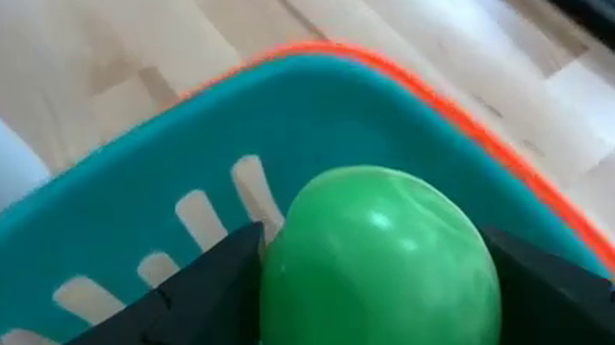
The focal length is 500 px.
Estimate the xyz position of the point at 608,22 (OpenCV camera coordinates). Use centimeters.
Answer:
(18.2, -9.1, 29.2)

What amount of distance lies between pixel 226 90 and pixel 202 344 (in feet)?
0.386

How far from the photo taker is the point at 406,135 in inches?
7.32

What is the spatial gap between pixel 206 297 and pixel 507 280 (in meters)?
0.050

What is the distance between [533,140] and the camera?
0.269 metres

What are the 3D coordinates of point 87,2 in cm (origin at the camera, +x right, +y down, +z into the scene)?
(-13.7, -10.7, 32.0)

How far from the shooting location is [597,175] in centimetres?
25.4

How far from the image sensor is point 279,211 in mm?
233

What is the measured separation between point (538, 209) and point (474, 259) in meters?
0.083

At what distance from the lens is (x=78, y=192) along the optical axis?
0.162m

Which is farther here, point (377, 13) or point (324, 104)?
point (377, 13)

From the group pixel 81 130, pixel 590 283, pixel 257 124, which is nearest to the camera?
pixel 590 283

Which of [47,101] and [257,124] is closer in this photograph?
[257,124]

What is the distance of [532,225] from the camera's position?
155mm

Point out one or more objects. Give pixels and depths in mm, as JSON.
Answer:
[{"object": "round green toy fruit", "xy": [378, 299], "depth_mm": 78}]

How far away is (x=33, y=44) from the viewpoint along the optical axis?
0.307 metres

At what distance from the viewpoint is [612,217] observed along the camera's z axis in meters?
0.243

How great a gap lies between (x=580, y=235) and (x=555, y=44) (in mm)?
191
